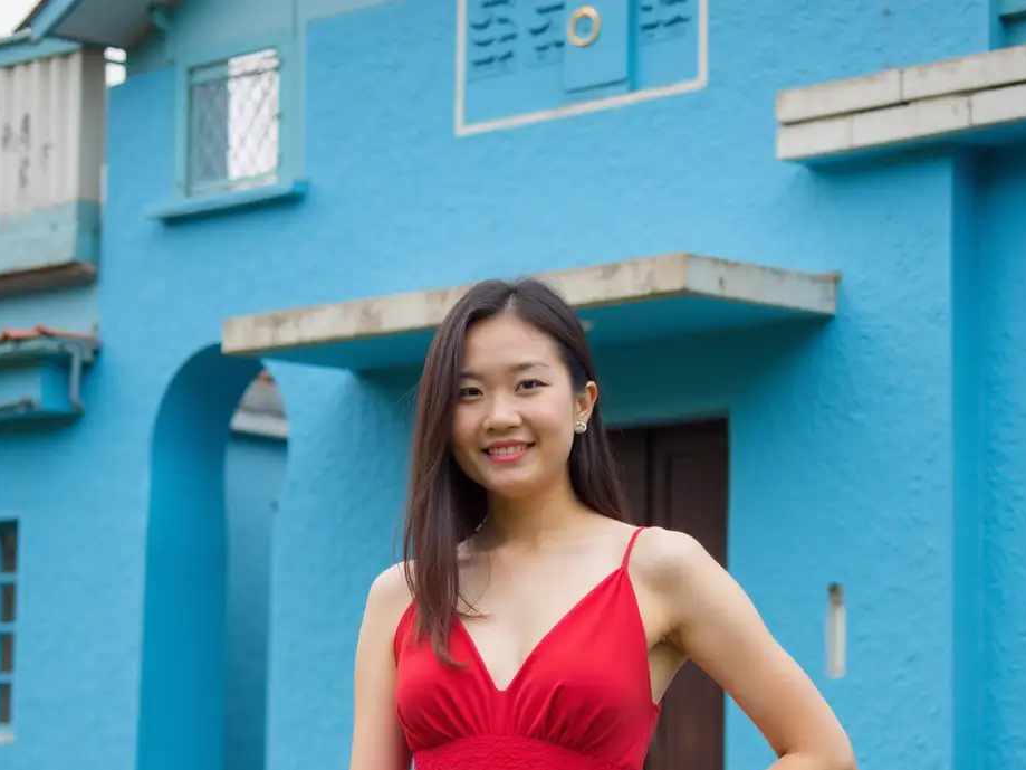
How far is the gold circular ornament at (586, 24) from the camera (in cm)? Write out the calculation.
Edge pixels: (583, 5), (583, 48)
True span ~ 19.8 cm
Span in the image = 48 - 5 = 43 px
Focal length ~ 2190 px
Depth = focal length * true span / span in the image = 2190 * 19.8 / 43 = 1008.4 cm
